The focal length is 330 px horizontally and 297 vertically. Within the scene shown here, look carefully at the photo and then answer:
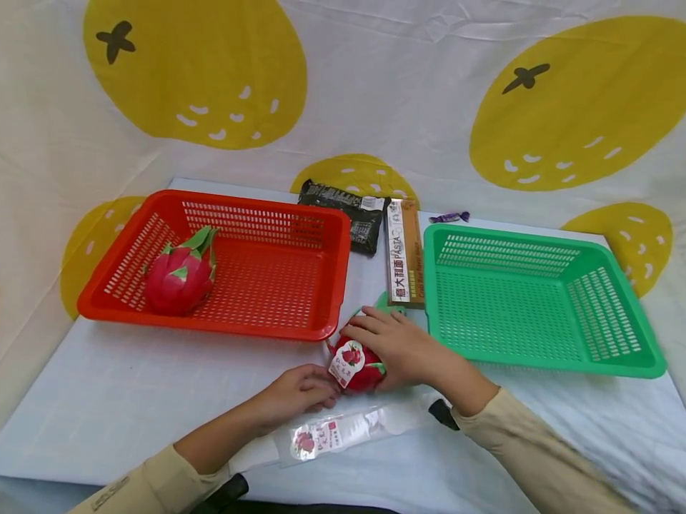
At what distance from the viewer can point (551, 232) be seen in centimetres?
74.6

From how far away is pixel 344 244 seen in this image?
546 mm

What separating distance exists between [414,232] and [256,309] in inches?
13.72

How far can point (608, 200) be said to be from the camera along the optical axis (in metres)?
0.66

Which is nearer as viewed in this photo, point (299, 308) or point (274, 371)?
point (274, 371)

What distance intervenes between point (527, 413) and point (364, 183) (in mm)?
548

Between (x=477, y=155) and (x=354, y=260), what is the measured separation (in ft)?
1.06

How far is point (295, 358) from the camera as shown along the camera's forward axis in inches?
20.98

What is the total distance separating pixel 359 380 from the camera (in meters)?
0.45

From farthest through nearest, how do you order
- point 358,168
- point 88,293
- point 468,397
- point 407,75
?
1. point 358,168
2. point 407,75
3. point 88,293
4. point 468,397

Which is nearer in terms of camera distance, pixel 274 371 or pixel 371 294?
pixel 274 371

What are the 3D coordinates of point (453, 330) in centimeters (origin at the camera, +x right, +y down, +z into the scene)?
(19.4, 14.5, 57.5)

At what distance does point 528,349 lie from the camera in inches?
22.21

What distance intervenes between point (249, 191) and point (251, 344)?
0.39 metres

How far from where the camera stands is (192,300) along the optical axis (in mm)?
523

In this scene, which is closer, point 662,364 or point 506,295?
point 662,364

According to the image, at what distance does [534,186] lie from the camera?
0.66 meters

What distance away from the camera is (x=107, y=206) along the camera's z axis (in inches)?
22.39

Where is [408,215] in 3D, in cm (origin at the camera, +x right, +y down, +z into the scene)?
(14.0, -9.9, 70.5)

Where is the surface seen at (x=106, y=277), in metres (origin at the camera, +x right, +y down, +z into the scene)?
(-0.335, 0.032, 0.484)

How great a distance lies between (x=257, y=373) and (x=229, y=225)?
12.06 inches

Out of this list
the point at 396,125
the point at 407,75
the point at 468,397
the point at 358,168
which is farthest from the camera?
the point at 358,168

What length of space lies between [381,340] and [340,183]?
434 mm
